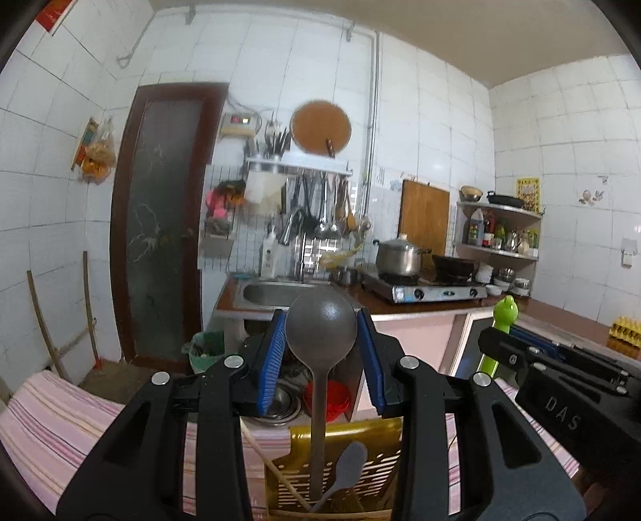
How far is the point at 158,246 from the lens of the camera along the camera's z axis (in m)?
1.241

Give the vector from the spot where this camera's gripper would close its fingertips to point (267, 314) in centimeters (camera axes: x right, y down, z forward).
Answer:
(-18.5, 17.3, 71.1)

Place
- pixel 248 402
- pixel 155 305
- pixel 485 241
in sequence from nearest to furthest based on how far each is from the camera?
1. pixel 248 402
2. pixel 155 305
3. pixel 485 241

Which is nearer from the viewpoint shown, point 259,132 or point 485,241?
point 259,132

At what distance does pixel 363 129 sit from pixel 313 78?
1.551 feet

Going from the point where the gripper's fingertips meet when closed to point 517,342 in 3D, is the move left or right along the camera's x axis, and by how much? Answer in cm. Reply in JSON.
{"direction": "right", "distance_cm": 11.4}

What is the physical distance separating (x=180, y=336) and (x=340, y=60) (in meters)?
2.119

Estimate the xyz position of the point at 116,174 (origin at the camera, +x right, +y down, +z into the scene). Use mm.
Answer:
(-1259, -496, 1081)

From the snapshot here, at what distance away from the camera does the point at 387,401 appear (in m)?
0.060

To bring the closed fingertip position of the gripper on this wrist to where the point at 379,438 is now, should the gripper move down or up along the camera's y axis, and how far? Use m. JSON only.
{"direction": "down", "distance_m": 0.132}

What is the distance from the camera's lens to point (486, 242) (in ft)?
5.108

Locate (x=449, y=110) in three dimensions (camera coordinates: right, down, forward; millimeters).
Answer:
(1060, -1191, 1579)

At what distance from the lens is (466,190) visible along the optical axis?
161.6 centimetres

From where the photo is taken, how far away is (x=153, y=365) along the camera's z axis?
1306mm

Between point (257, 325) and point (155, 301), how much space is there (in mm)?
841

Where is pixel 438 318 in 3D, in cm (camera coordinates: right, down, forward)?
(59.9, 31.9, 112.9)

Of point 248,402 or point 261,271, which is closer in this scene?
point 248,402

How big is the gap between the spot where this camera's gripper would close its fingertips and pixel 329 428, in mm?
122

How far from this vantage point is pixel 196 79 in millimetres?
1106

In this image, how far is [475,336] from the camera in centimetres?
117.6

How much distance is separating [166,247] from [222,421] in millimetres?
1496

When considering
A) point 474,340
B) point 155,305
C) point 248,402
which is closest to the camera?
point 248,402

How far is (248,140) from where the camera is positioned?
123.5 cm

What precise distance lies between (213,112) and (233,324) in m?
1.179

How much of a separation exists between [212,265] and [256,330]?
565 millimetres

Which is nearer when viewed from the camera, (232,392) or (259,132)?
(232,392)

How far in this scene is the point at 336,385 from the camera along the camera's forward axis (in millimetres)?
1146
